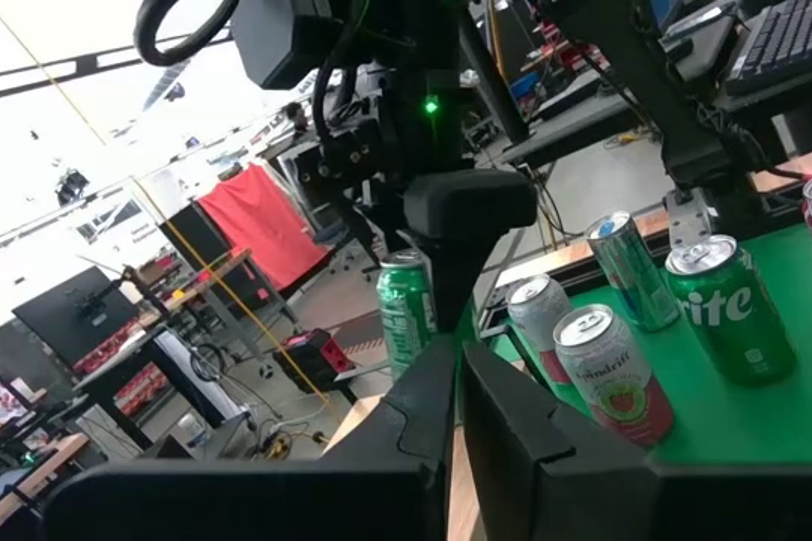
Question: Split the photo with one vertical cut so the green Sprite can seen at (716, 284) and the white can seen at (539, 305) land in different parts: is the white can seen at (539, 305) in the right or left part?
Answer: Left.

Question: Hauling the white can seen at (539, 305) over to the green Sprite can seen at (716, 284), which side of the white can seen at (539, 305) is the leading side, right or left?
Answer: Right.

